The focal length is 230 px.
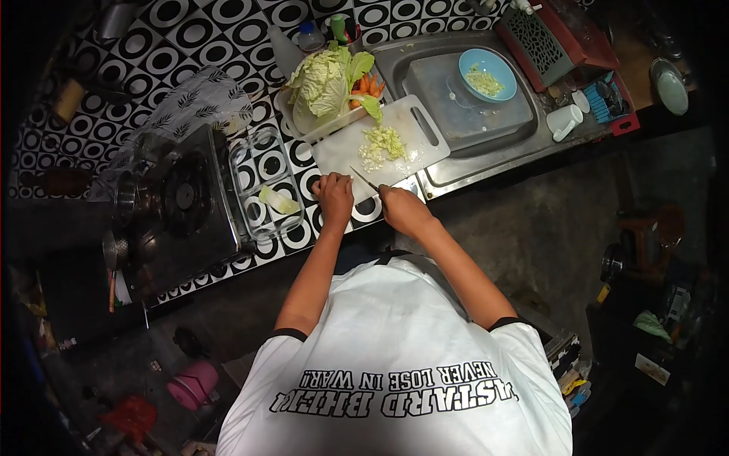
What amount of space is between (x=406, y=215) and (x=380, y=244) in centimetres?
97.2

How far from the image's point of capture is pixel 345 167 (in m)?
0.585

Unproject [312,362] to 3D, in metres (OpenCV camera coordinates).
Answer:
(-0.064, 0.161, 0.245)

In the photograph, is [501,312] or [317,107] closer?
[501,312]

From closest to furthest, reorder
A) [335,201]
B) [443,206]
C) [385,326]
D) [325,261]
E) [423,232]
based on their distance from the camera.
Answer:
[385,326] < [423,232] < [325,261] < [335,201] < [443,206]

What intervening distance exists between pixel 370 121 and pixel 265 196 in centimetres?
35.0

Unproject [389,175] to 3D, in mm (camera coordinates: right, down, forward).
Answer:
(61, -134, 578)

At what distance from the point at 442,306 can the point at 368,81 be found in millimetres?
517

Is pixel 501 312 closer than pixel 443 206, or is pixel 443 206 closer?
pixel 501 312

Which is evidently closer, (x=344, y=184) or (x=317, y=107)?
(x=317, y=107)

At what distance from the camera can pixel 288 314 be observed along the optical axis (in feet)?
1.196

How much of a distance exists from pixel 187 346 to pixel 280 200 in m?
1.928

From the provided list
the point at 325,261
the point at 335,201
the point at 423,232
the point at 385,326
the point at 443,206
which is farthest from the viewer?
the point at 443,206

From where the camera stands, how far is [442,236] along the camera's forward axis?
0.391 meters

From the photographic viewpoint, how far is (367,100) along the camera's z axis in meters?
0.477

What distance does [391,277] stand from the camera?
1.392ft

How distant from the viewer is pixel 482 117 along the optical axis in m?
0.533

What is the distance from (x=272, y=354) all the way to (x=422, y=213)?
0.336m

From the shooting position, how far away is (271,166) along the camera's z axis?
0.593 metres

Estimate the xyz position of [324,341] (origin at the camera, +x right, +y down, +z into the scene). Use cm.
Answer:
(-5.5, 15.0, 28.5)

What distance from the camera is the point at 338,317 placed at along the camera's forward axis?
1.113 feet

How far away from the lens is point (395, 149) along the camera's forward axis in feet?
1.831

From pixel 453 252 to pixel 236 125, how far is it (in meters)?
0.687
